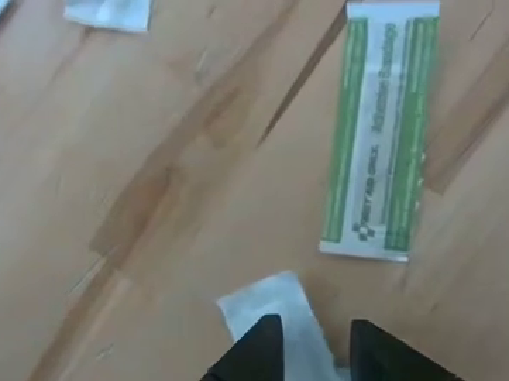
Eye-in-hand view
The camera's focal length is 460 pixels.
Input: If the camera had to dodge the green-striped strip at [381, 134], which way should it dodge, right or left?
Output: left
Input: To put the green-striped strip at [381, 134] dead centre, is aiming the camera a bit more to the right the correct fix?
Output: yes
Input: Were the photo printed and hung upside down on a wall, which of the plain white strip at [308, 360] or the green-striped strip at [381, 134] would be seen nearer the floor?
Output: the green-striped strip
